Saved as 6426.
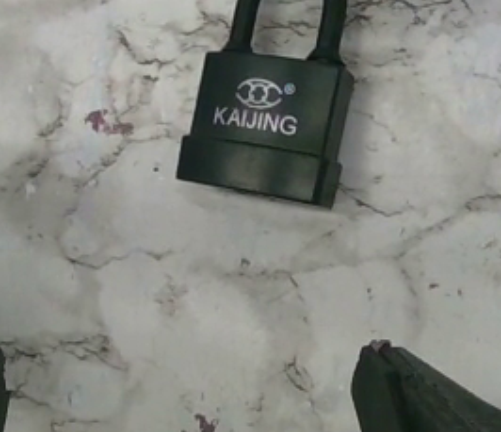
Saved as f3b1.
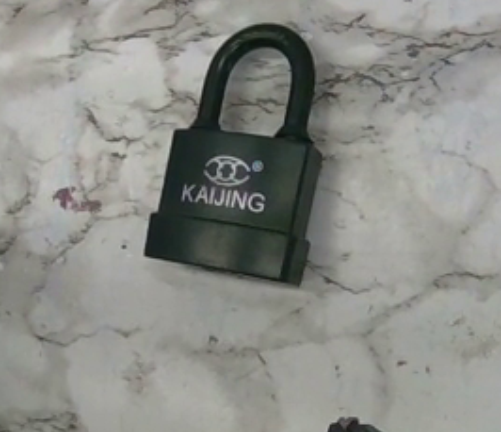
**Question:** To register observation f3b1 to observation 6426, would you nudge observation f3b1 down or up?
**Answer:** Up

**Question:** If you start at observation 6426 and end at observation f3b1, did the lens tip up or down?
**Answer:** Up

